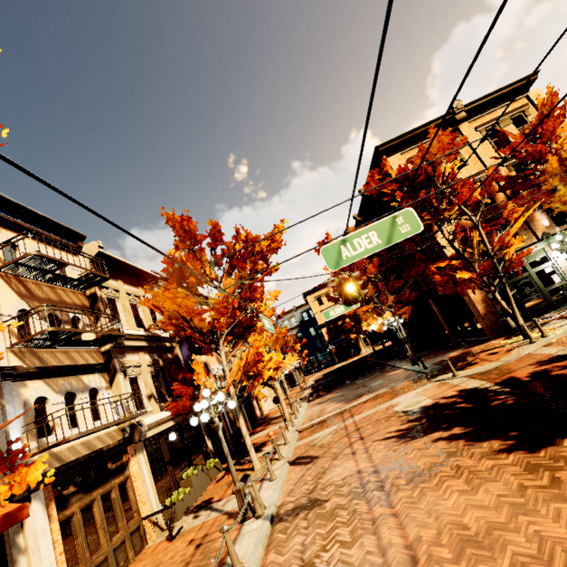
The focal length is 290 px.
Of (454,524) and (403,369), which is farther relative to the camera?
(403,369)

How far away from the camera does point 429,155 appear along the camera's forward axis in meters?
13.5

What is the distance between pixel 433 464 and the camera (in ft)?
22.5

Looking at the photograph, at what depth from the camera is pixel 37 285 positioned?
10049 millimetres

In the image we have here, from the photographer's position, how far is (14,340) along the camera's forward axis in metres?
8.45

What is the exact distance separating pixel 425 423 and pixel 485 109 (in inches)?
838

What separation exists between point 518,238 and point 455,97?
1481 cm

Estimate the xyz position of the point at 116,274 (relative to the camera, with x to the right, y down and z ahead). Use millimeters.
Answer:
(-8101, -427, 14105)

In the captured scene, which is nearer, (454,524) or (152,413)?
(454,524)

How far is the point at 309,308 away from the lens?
68.6 m

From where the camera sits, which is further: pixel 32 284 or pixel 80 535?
pixel 32 284

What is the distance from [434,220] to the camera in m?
14.1

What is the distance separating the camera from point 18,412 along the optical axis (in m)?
7.67

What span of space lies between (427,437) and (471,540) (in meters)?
4.29

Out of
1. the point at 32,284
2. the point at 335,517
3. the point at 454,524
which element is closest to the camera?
the point at 454,524

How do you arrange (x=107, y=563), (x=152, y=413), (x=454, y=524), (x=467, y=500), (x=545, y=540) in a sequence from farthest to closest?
(x=152, y=413), (x=107, y=563), (x=467, y=500), (x=454, y=524), (x=545, y=540)

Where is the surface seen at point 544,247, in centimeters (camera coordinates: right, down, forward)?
(1546, -213, 1700)

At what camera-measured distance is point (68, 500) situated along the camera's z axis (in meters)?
7.75

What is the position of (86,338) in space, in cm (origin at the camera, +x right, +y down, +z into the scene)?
(-751, 211, 1108)

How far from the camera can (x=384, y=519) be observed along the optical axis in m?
5.70

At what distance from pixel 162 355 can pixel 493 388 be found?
14309mm

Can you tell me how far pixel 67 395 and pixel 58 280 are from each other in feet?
13.5

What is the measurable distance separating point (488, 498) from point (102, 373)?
1211 cm
